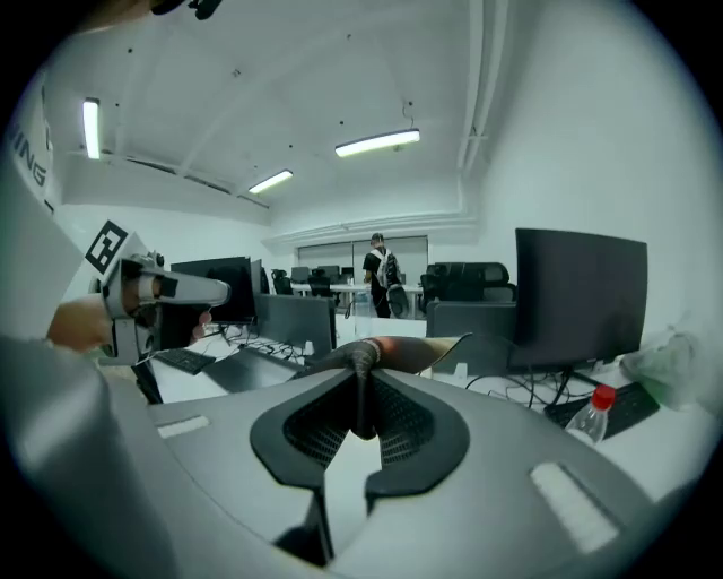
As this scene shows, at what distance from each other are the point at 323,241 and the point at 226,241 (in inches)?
96.30

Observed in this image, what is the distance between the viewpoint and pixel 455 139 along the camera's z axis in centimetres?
209.0

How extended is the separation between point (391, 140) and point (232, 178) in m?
3.684

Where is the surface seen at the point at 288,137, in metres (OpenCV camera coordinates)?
(-1.279, -2.502, 2.201)

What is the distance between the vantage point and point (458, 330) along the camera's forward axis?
1.589 feet

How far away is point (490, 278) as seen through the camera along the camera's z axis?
1044 mm

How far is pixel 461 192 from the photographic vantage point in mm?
2423

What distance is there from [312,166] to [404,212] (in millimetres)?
2161

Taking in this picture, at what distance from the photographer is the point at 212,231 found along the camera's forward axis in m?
3.055

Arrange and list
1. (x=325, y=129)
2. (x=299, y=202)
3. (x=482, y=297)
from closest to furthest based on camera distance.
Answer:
1. (x=482, y=297)
2. (x=325, y=129)
3. (x=299, y=202)

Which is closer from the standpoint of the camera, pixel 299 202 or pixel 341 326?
pixel 341 326

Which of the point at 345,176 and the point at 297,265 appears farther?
the point at 297,265

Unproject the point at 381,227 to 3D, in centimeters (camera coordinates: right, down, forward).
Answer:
(36.5, -122.6, 352.0)

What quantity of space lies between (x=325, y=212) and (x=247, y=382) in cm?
404.0

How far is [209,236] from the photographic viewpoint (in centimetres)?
299.3

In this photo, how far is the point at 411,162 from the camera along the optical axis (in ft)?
9.406

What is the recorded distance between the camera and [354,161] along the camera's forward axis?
2.962 m

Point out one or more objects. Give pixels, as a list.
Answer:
- person [383,271]
